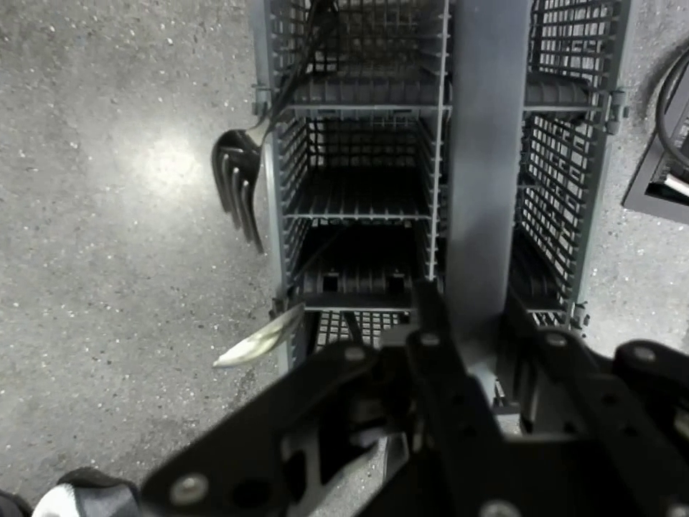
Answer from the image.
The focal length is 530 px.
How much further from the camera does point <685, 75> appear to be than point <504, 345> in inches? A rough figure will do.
8
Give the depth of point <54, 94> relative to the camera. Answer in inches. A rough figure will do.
14
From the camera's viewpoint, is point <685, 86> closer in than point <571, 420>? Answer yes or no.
No.
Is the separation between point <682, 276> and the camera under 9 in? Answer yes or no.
No.
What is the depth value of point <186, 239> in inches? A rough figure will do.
16
